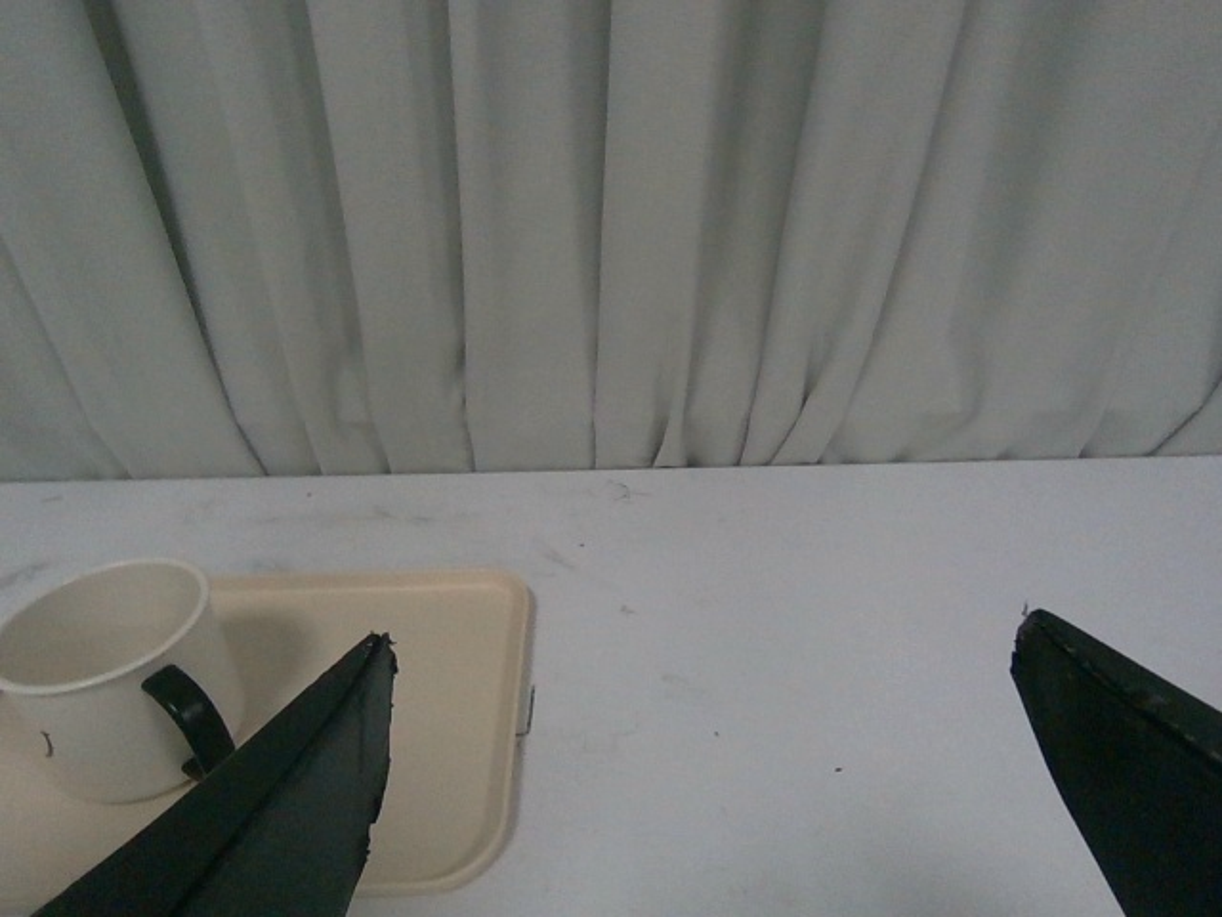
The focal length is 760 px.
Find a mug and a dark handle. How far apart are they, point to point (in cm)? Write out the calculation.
Mug: pixel (117, 707), depth ≈ 33.5 cm
Dark handle: pixel (193, 711), depth ≈ 33.5 cm
Gap across the image ≈ 3.4 cm
Depth gap = 33.5 − 33.5 = 0.0 cm
Straight-line distance = √(gap across the image² + depth gap²) = √(3.4² + 0.0²) = 3.4 cm
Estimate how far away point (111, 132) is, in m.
0.47
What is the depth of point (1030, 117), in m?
0.48
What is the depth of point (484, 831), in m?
0.36
